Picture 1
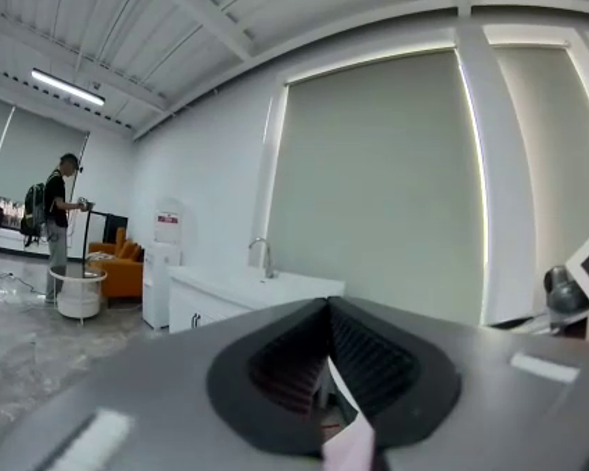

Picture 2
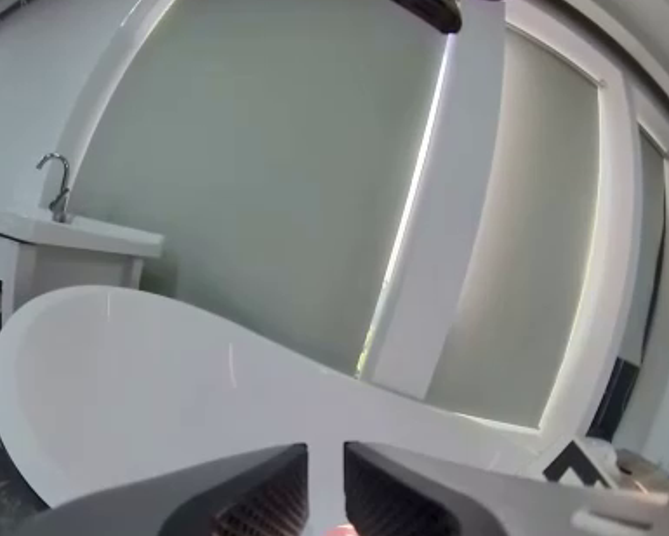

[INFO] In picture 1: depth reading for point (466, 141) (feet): 3.0
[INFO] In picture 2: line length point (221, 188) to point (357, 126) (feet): 1.9
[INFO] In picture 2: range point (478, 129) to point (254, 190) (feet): 2.8
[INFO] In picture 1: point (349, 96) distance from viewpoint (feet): 4.4
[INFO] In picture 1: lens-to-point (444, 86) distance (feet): 3.1
